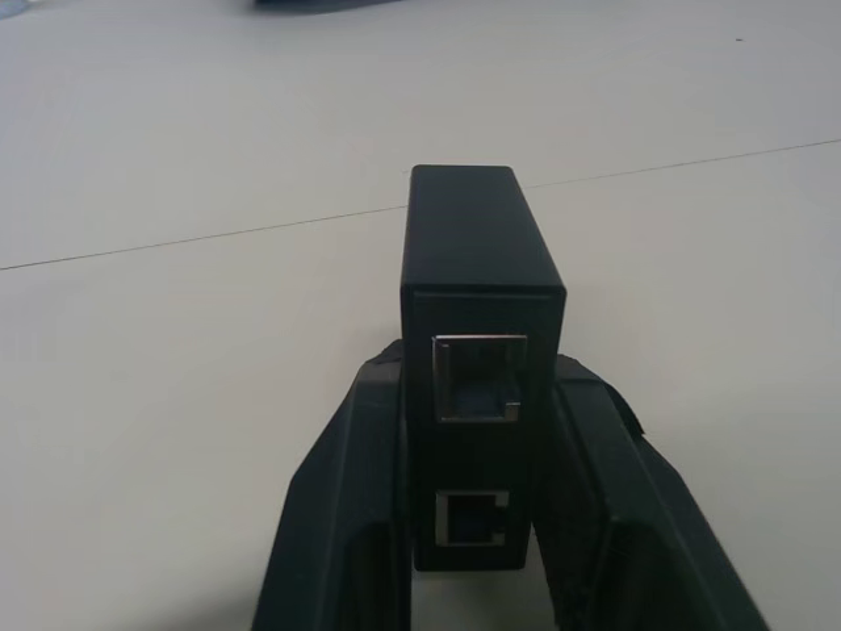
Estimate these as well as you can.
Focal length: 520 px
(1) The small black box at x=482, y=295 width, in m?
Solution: 0.020 m
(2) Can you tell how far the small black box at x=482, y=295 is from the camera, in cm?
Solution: 6.7 cm
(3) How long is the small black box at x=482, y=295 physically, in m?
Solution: 0.075 m
